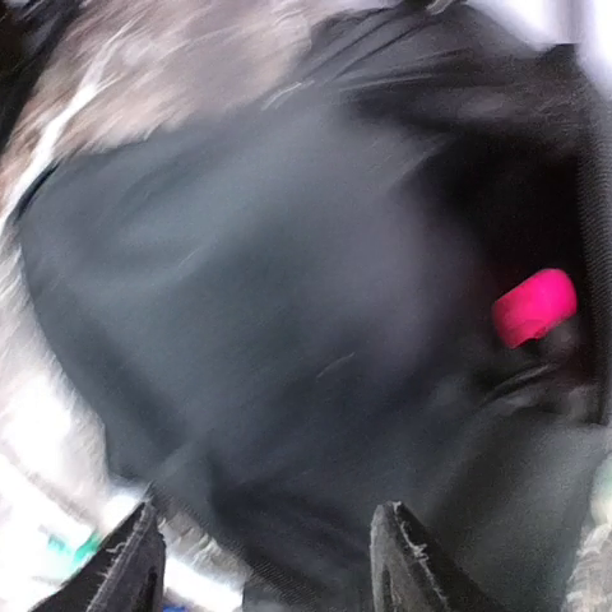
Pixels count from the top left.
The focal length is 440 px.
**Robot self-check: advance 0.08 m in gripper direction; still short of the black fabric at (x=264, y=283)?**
No

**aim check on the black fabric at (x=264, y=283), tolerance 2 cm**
No

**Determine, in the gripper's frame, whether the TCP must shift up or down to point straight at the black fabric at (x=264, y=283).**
Up

